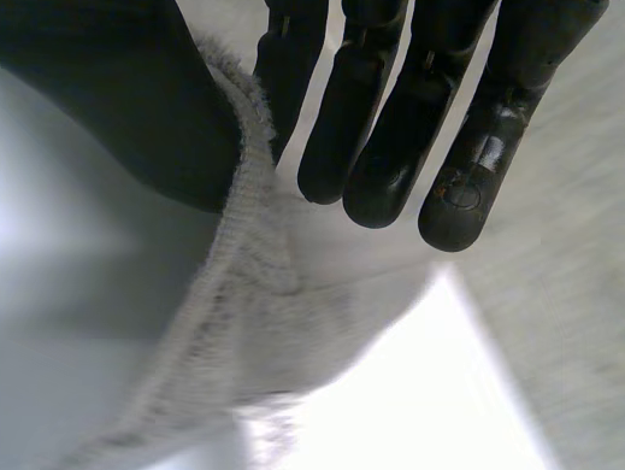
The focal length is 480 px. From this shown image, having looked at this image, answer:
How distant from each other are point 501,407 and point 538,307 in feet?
0.409

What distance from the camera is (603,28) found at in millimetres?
525

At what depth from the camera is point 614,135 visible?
0.522 m

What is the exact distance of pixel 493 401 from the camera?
537 mm

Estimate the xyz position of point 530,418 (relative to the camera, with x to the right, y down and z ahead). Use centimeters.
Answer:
(26.1, 22.0, 56.7)

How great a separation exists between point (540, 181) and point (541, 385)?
0.791 feet

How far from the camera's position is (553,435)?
1.823 feet

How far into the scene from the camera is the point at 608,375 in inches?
20.76

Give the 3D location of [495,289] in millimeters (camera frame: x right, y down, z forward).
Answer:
(226, 68, 589)

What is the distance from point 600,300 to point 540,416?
15.5cm

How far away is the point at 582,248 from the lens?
21.25 inches

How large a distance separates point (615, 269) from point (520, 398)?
186 millimetres

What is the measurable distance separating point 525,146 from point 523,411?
0.319 m

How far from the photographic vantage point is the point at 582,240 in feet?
1.770

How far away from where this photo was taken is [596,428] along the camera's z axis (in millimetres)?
534

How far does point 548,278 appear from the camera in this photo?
55.8 cm

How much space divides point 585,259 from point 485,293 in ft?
0.387

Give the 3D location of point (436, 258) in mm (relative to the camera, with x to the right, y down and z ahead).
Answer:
(154, 29, 593)
